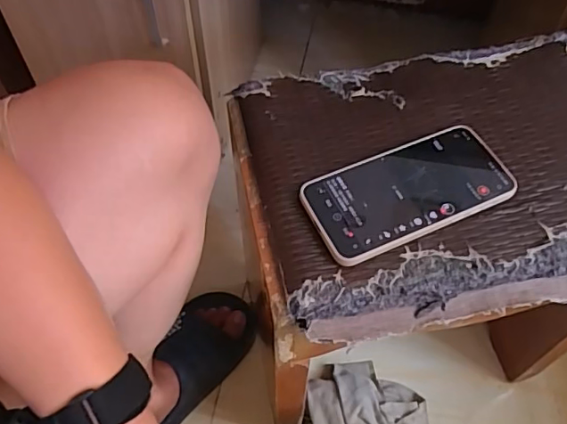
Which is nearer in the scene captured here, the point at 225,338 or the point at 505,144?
the point at 505,144

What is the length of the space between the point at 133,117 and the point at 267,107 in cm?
18.3

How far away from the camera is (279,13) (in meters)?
1.377

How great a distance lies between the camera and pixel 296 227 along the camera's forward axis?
42.1 centimetres

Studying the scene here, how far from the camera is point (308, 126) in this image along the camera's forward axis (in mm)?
474

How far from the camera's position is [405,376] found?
78.1 centimetres

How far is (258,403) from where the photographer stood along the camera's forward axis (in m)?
0.751

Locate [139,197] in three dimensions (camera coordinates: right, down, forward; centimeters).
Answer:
(-9.5, -1.0, 35.0)

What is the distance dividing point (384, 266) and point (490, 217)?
0.325ft

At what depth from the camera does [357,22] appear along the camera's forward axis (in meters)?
1.360

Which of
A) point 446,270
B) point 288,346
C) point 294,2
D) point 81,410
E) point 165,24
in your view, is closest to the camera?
point 81,410

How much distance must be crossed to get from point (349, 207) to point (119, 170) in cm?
17.8

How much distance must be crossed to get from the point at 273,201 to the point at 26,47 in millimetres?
624

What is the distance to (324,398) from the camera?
710 mm

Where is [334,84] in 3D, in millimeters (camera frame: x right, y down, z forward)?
(50, -126, 520)

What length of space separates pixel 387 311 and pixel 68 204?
0.807 ft

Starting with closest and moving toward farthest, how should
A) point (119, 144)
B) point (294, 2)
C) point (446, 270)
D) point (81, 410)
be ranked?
point (81, 410) → point (119, 144) → point (446, 270) → point (294, 2)

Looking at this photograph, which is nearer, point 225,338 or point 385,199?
point 385,199

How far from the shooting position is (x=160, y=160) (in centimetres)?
35.3

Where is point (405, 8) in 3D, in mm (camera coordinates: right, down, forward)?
(303, -507, 1316)

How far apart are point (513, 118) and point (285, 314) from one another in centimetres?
28.4

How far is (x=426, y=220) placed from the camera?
412mm
